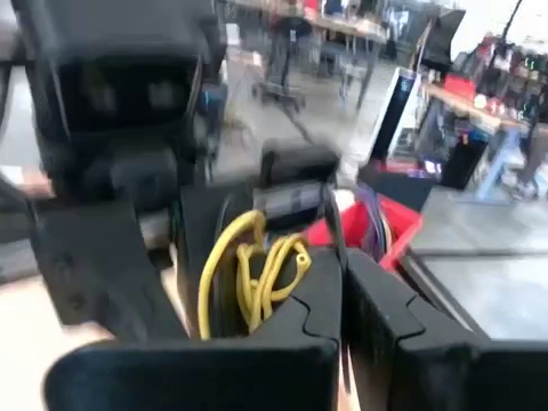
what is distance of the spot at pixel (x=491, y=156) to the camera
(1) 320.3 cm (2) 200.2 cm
1
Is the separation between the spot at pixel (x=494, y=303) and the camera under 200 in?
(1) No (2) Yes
2
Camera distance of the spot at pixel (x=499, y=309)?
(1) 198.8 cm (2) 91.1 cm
1
